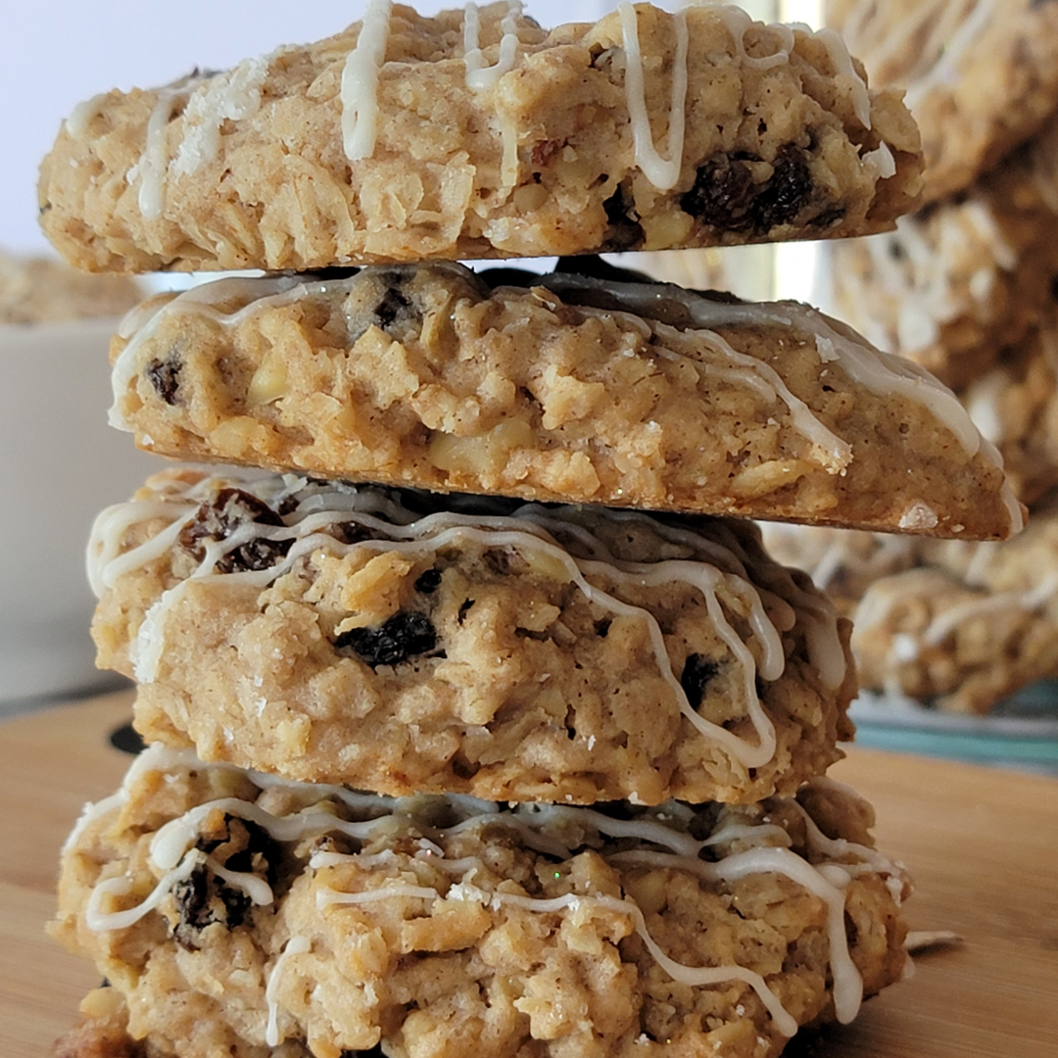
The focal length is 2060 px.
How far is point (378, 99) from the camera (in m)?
0.16
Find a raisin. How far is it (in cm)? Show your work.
Position in the image: (213, 889)
Endpoints: (179, 943), (259, 825)
Span in the image = √((259 − 179)² + (943 − 825)²) = 143 px
True span ≈ 1.3 cm
Depth = focal length × true span / span in the image = 2060 × 1.3 / 143 = 18.7 cm
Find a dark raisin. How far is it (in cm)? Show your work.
Position in the image: (747, 196)
Endpoints: (679, 202), (811, 182)
Span in the image = √((811 − 679)² + (202 − 182)²) = 134 px
True span ≈ 1.0 cm
Depth = focal length × true span / span in the image = 2060 × 1.0 / 134 = 15.4 cm
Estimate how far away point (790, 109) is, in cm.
16.3
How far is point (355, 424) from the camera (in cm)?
16.2
